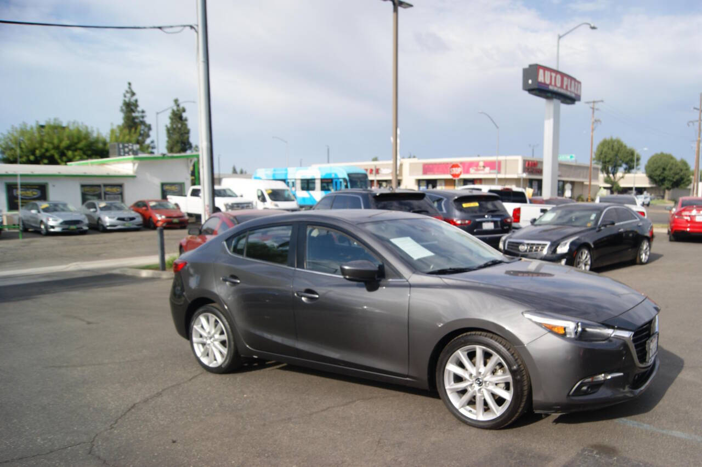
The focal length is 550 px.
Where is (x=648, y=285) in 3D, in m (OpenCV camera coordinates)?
(5.29, 0.93, 9.77)

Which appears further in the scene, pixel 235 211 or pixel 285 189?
pixel 285 189

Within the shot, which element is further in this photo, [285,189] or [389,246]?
[285,189]

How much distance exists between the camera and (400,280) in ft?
14.4

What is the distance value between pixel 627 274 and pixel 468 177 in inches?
2120

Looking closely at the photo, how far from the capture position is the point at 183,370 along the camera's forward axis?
5.71 metres

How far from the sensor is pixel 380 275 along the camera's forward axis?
447 cm

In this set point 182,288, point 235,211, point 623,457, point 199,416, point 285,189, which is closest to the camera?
point 623,457

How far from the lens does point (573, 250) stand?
1042cm

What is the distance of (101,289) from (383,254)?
28.8 ft

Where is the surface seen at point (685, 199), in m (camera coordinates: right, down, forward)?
(11.17, -1.13, 18.36)

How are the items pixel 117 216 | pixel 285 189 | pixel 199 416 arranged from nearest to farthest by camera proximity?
pixel 199 416, pixel 117 216, pixel 285 189

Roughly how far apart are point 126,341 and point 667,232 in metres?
22.6

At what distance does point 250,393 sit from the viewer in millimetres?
4965

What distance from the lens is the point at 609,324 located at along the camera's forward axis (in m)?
3.81

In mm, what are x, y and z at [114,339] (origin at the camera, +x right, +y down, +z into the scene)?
(-3039, 1363, 7059)

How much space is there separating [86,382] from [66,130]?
56283 mm

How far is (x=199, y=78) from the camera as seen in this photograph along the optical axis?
1452 centimetres

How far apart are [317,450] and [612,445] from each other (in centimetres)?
199

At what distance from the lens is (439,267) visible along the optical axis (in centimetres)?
461

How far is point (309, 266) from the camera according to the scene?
494 centimetres

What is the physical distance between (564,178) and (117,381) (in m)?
67.2

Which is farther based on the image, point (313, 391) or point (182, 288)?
point (182, 288)
